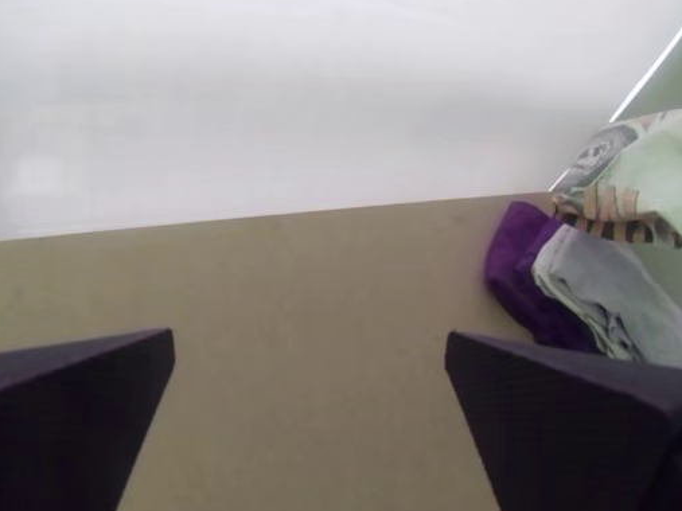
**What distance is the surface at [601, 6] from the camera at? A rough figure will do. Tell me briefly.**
In this image, the depth of the surface at [601, 6] is roughly 25 in.

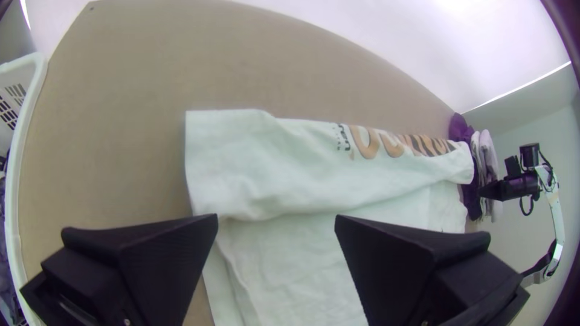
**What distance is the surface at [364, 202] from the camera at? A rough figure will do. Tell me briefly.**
In this image, the depth of the surface at [364, 202] is roughly 9 in.

